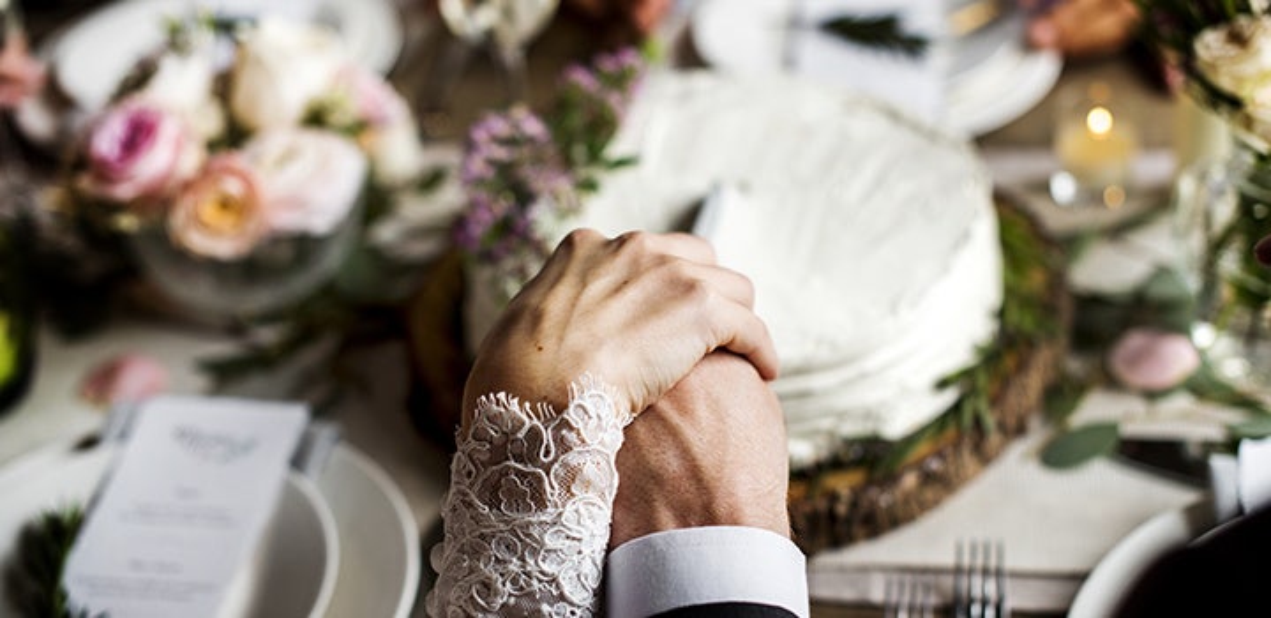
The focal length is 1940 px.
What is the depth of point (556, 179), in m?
1.110
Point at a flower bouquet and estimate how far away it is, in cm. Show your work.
Location: (244, 163)
Endpoints: (75, 212), (410, 113)
Apparent size = √((410 - 75)² + (212 - 113)²) = 349 px
True size ≈ 21.6 cm
Distance = focal length · true size / apparent size = 1940 · 21.6 / 349 = 120.1 cm
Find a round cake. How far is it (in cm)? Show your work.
Location: (819, 242)
Endpoints: (634, 105), (973, 359)
Apparent size = √((973 - 634)² + (359 - 105)²) = 424 px
True size ≈ 24.4 cm
Distance = focal length · true size / apparent size = 1940 · 24.4 / 424 = 111.6 cm
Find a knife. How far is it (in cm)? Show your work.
Location: (1169, 458)
Endpoints: (1118, 449), (1208, 465)
Apparent size = √((1208 - 1118)² + (465 - 449)²) = 91 px
True size ≈ 5.2 cm
Distance = focal length · true size / apparent size = 1940 · 5.2 / 91 = 110.9 cm
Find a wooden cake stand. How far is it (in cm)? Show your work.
Location: (841, 481)
Endpoints: (417, 385), (1026, 422)
Apparent size = √((1026 - 417)² + (422 - 385)²) = 610 px
True size ≈ 34.8 cm
Distance = focal length · true size / apparent size = 1940 · 34.8 / 610 = 110.7 cm
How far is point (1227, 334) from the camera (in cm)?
115.4
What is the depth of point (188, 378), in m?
1.235
